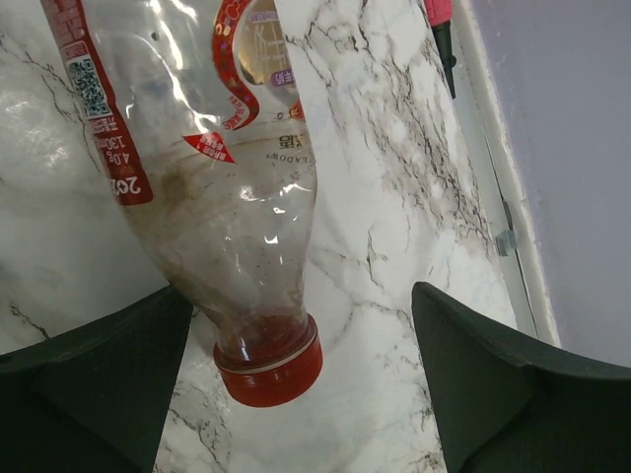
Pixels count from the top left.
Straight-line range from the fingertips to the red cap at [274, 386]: 3.6 centimetres.
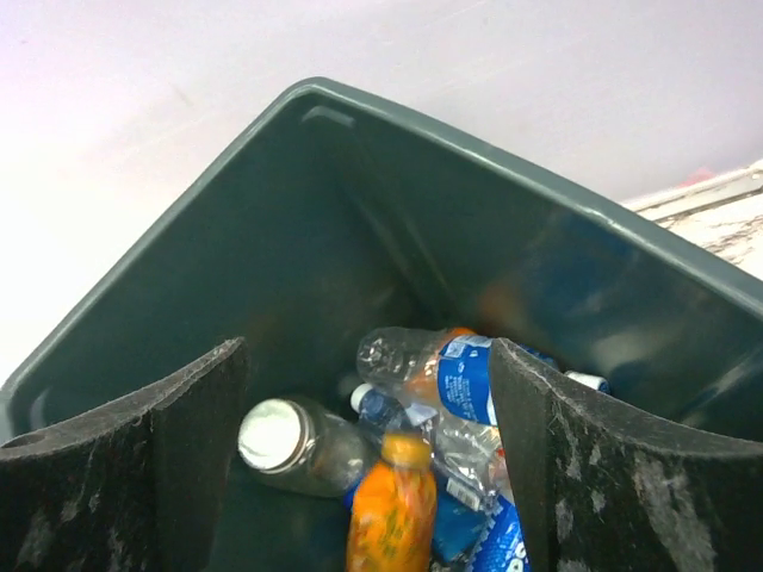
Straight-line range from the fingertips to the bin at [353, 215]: 22.5 centimetres.
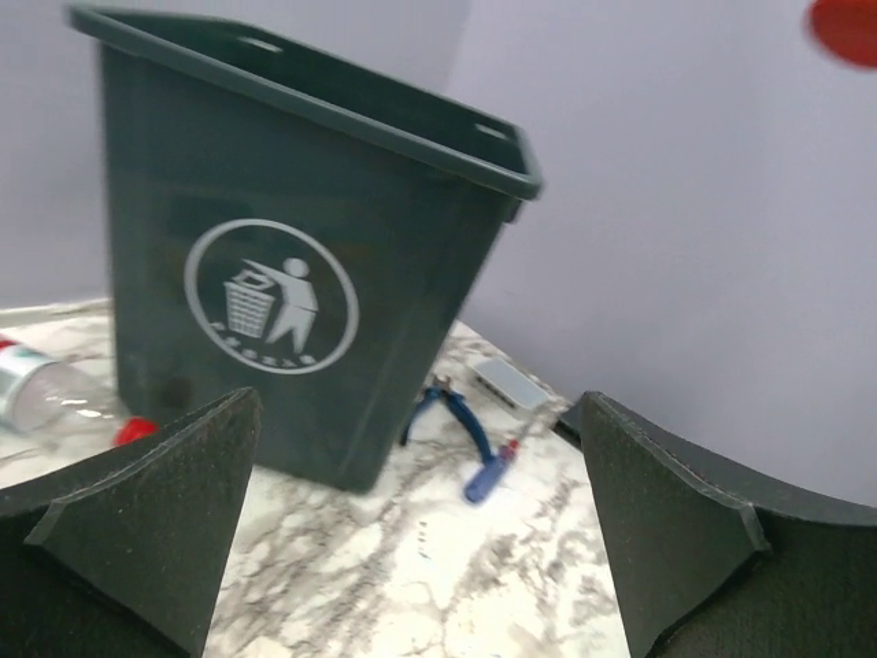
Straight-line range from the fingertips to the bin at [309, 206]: 25.3 centimetres.
